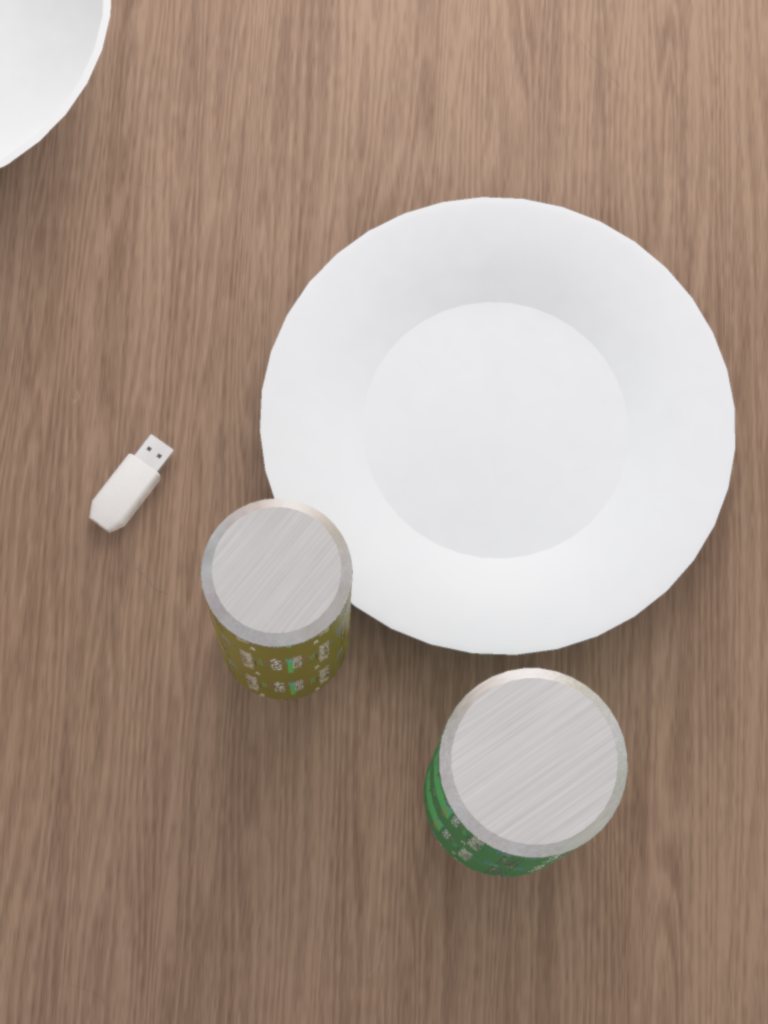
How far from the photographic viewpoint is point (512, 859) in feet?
2.305

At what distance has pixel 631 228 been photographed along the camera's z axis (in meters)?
0.867

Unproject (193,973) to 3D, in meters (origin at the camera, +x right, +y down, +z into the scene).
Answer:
(-0.076, 0.183, 0.786)

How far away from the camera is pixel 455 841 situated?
0.743 metres

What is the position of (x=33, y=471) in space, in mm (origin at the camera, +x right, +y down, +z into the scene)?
(-147, -17, 834)

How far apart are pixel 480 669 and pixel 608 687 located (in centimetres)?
5.3

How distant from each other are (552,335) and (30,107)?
0.246 m

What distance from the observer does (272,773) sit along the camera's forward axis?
0.806 meters

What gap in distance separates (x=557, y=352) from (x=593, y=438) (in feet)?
0.134

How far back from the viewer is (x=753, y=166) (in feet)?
2.874

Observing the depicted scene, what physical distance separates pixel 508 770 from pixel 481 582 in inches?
5.70

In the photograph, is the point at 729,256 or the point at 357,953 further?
the point at 729,256

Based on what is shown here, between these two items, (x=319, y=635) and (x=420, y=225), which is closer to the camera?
(x=319, y=635)

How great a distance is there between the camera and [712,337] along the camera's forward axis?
0.838m

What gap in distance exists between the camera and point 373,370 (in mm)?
844

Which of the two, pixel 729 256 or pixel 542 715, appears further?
pixel 729 256

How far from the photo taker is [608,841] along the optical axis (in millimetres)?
804
